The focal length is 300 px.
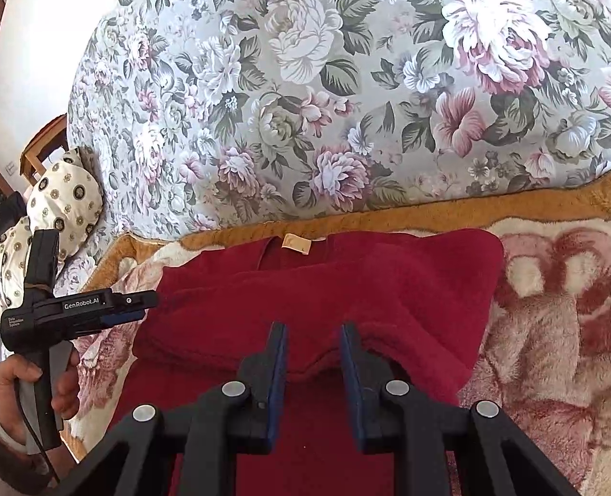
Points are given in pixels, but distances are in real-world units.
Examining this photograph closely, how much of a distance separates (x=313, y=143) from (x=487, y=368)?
0.977 feet

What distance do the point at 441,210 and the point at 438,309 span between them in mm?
192

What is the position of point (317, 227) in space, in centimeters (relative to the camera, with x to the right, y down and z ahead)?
(1.6, -2.6, 38.0)

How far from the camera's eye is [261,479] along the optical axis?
0.529 ft

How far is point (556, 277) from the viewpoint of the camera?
0.166 meters

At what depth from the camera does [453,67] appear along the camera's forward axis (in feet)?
0.757

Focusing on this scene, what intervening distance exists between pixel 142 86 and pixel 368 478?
0.648 meters

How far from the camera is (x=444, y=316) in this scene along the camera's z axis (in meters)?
0.135

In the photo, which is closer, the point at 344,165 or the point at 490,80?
the point at 490,80

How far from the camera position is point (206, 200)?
0.479 meters

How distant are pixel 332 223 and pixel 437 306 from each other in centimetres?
24.2

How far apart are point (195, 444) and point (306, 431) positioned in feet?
0.487

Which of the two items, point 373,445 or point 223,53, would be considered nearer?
point 373,445

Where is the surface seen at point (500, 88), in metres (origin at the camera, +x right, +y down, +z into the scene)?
(0.190, -0.158, 0.213)

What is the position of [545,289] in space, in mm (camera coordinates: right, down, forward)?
(179, 30, 166)

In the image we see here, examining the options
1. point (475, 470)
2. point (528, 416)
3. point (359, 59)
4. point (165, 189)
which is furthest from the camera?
point (165, 189)

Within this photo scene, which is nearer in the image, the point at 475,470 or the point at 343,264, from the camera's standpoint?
the point at 475,470

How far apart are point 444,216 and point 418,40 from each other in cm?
19.2

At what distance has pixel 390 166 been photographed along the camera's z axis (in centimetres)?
31.4

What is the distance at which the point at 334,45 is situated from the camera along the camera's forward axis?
284 millimetres

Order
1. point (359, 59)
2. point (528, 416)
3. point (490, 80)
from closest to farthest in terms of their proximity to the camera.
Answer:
point (528, 416), point (490, 80), point (359, 59)

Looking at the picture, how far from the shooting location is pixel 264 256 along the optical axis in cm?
36.7

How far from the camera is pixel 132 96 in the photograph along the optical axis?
466 mm
